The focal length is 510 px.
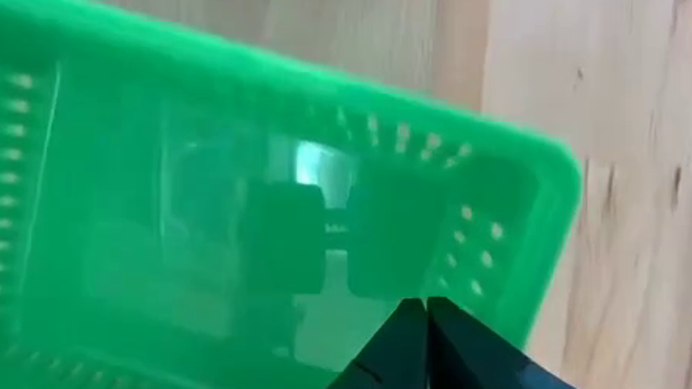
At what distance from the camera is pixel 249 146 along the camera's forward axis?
20.2 cm

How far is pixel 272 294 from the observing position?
20.8 cm

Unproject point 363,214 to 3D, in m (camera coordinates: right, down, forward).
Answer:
(0.007, 0.008, 0.200)

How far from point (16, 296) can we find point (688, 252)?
11.17 inches

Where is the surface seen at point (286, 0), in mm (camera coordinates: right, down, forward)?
(-23, -76, 206)

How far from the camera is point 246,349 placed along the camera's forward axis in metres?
0.21

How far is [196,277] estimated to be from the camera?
0.21 metres

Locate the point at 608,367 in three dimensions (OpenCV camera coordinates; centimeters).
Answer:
(11.4, 7.5, 20.7)

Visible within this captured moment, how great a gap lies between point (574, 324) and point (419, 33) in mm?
136

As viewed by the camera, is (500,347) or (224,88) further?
(224,88)

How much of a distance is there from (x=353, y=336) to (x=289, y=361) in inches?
1.19

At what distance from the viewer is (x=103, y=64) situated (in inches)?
7.79

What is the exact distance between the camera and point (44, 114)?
206 mm

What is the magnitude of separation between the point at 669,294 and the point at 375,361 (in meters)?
0.18

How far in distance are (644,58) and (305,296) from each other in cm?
16.4

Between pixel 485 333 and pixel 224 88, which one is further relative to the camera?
pixel 224 88

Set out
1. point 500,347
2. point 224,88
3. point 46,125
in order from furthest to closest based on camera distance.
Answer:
point 46,125, point 224,88, point 500,347

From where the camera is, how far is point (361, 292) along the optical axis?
0.20 meters

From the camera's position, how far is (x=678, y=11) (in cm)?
19.0

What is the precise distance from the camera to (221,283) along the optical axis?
21.0cm

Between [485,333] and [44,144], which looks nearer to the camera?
[485,333]

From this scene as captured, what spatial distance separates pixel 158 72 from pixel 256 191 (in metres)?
0.06

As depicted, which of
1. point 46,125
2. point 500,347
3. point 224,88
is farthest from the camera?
point 46,125
